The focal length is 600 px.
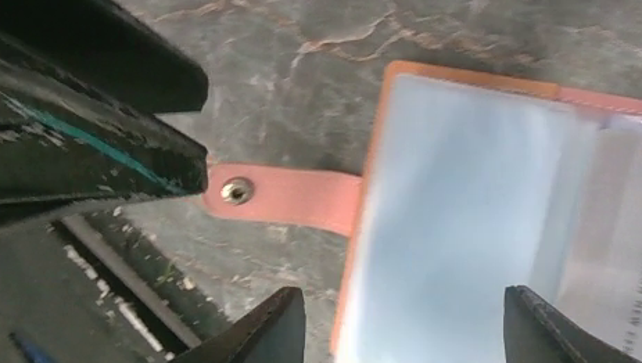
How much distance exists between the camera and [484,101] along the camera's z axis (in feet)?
0.546

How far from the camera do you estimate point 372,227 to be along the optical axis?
0.623 feet

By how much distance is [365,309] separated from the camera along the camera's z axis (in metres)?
0.191

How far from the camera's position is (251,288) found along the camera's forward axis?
24.1 cm

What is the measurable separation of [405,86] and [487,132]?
2.8 centimetres

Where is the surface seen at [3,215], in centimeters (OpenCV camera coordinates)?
(-6.7, 0.8, 13.9)

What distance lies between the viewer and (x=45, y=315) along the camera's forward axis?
319mm

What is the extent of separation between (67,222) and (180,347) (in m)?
0.099

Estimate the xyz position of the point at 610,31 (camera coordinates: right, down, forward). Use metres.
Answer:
(0.082, -0.043, 0.163)

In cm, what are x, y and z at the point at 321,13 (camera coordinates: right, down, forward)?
(0.1, -6.1, 22.5)

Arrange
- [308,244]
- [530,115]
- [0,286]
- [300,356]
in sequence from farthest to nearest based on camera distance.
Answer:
[0,286] > [308,244] > [530,115] > [300,356]

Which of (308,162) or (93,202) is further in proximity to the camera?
(308,162)

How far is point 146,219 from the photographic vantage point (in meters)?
0.281

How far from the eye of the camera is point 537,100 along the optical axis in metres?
0.162

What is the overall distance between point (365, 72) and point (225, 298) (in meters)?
0.108

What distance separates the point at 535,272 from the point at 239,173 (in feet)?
0.414

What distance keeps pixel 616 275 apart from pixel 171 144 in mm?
116

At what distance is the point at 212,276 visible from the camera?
0.254 meters

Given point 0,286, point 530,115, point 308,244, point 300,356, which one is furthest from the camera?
point 0,286

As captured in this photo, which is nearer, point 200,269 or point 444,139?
point 444,139

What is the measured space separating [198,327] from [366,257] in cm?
10.3

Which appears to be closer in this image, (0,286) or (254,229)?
(254,229)

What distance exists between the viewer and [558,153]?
0.158 meters
